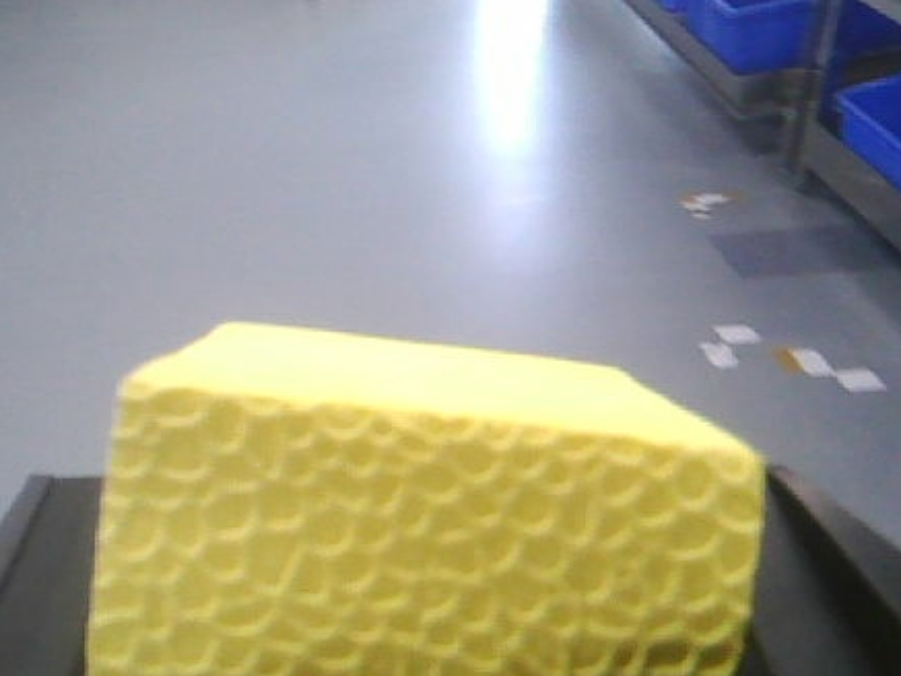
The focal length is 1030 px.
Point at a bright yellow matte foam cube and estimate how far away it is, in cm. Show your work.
Position in the image: (396, 565)
Endpoints: (97, 557), (755, 557)
Apparent size = 755 - 97 = 658 px
True size ≈ 5.2 cm
Depth = focal length × true size / apparent size = 1030 × 5.2 / 658 = 8.1 cm
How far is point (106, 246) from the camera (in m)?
2.181
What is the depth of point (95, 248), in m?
2.181
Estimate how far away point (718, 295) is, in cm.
199.7
